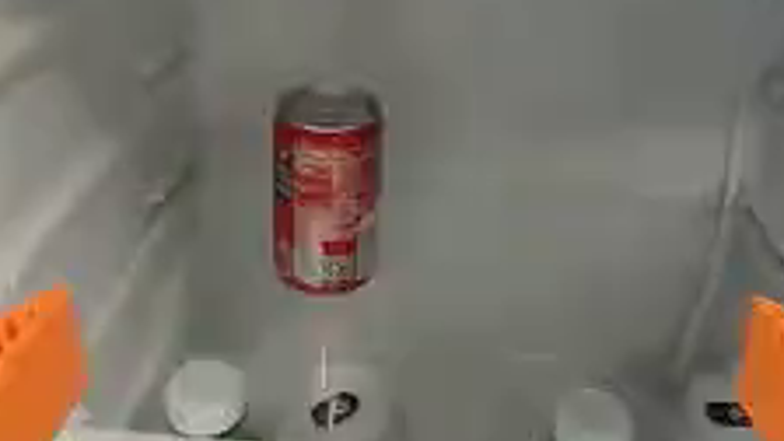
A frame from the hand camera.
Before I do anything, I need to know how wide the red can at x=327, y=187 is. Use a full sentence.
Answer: The estimated width of the red can at x=327, y=187 is 5.4 centimeters.
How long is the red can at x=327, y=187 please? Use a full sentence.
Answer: At full length, the red can at x=327, y=187 measures close to 11.2 centimeters.
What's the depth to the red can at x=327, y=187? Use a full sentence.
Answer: The red can at x=327, y=187 appears at a camera distance of 42.8 centimeters.
